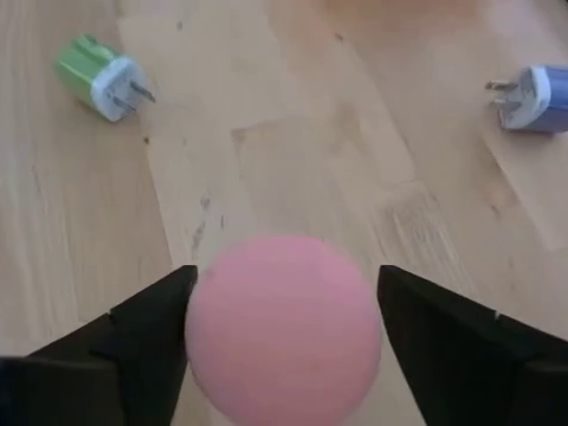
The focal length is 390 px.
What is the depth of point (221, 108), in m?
0.218
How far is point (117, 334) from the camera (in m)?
0.066
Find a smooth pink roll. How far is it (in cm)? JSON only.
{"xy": [284, 315], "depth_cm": 8.8}
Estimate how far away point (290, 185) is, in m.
0.203
